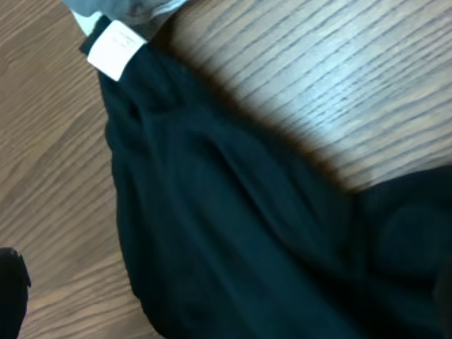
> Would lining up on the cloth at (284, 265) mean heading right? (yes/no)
yes
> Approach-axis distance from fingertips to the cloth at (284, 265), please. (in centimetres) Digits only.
16.0
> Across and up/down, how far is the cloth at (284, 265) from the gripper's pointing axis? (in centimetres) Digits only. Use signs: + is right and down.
(3.6, 15.1)
